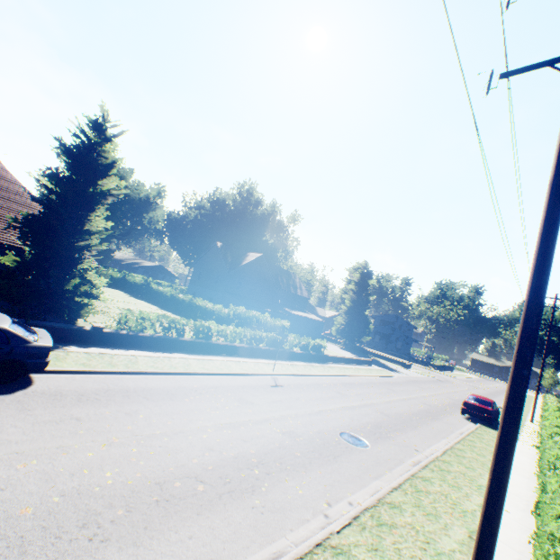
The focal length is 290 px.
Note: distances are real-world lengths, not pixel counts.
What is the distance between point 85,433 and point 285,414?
7.05 metres

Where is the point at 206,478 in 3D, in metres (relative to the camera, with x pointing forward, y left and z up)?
(6.42, 1.64, -4.44)

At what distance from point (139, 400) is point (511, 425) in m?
9.54

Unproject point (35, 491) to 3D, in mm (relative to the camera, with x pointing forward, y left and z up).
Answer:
(4871, 4170, -3605)

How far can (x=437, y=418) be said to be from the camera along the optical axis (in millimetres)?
18134

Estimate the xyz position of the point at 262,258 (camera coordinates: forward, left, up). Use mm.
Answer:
(47040, 2877, 3416)

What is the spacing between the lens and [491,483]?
3.88 metres

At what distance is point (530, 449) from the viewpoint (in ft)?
54.0

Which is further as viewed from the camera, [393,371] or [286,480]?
[393,371]

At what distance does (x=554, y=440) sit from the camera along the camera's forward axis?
40.5 feet

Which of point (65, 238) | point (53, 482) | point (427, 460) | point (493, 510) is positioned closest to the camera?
point (493, 510)

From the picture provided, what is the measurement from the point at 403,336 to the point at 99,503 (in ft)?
233

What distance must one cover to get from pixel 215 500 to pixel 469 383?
54.8 m

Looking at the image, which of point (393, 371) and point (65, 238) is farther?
point (393, 371)

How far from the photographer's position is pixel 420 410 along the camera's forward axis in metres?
18.8

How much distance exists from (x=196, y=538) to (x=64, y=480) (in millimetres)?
2687

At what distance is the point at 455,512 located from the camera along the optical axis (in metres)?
7.72

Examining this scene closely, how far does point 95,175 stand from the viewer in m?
13.3

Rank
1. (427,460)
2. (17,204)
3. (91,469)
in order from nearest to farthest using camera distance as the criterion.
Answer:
(91,469)
(427,460)
(17,204)

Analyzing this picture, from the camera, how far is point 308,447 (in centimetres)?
926

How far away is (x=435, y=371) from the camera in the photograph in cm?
5339

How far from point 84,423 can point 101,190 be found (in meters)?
10.7
